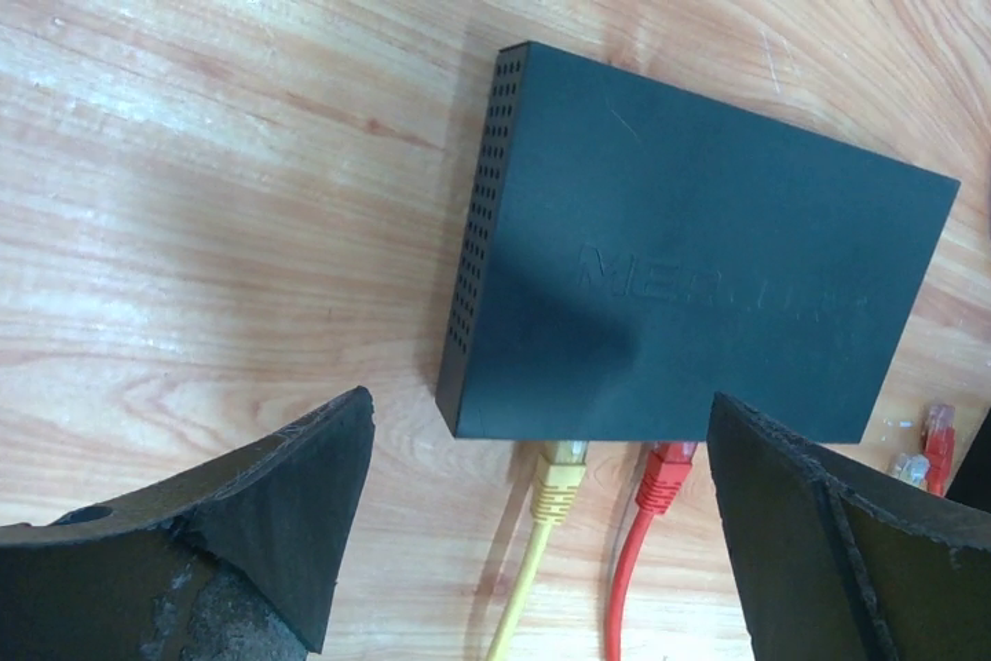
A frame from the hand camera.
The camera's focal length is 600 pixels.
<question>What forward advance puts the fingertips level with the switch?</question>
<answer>The approach-axis offset between the TCP and the switch is 0.040 meters.</answer>
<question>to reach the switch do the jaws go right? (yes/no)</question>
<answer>Yes.</answer>
